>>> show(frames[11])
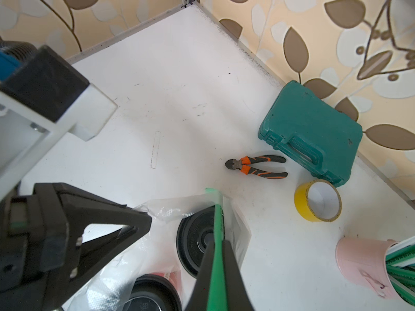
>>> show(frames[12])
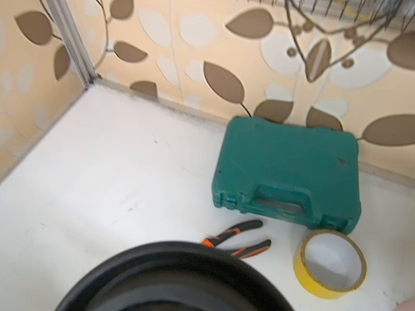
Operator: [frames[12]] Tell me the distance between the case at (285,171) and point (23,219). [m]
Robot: approximately 0.535 meters
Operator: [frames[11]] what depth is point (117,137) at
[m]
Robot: approximately 0.432 meters
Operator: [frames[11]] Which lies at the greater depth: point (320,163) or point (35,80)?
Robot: point (320,163)
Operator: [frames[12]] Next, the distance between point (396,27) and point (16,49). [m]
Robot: approximately 0.729 meters
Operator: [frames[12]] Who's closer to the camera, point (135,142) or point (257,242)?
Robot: point (257,242)
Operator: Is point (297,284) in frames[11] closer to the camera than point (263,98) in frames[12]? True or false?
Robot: true
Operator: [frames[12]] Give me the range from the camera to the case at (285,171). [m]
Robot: approximately 0.498 meters
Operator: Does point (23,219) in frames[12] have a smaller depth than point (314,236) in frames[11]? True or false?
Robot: false
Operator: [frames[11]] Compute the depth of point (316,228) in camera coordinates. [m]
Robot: approximately 0.411 meters
